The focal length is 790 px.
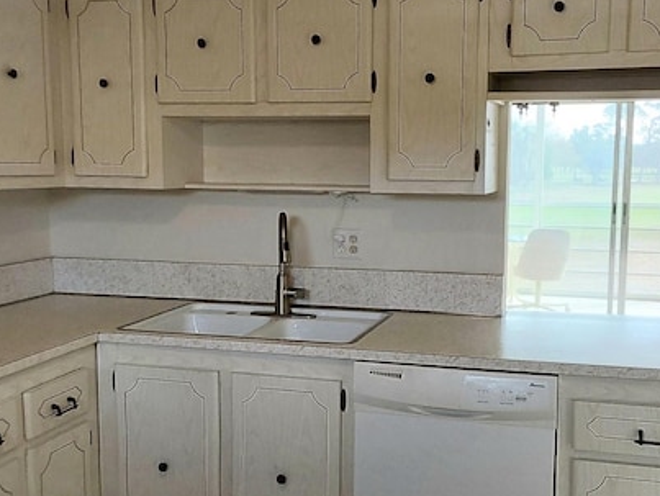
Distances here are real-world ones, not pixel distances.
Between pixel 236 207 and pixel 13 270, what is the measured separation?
0.89 m

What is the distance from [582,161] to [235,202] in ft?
8.19

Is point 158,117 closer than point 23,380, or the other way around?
point 23,380

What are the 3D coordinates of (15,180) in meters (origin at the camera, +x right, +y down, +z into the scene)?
(-1.05, -0.22, 2.74)

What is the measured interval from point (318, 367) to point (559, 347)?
0.73m

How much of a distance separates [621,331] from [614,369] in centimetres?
46

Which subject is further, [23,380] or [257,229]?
[257,229]

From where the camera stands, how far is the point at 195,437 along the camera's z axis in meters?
2.57

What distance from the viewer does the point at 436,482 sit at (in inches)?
90.3

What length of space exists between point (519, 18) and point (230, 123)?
1187mm

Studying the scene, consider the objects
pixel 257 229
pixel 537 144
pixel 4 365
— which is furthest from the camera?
pixel 537 144

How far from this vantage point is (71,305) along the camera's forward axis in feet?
10.1

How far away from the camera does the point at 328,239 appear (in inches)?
119

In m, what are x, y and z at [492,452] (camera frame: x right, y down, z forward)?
(0.47, 0.59, 2.23)

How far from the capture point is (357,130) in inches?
116

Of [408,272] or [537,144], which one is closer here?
[408,272]

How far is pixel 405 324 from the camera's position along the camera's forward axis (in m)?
2.68

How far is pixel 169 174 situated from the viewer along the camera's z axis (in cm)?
291

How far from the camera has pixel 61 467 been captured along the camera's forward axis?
8.07 ft

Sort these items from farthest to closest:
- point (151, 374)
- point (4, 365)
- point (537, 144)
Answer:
point (537, 144), point (151, 374), point (4, 365)

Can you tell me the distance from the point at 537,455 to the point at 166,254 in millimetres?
1706

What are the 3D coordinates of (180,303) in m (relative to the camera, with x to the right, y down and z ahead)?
(-0.58, 0.22, 3.11)

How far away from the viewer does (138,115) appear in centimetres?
286
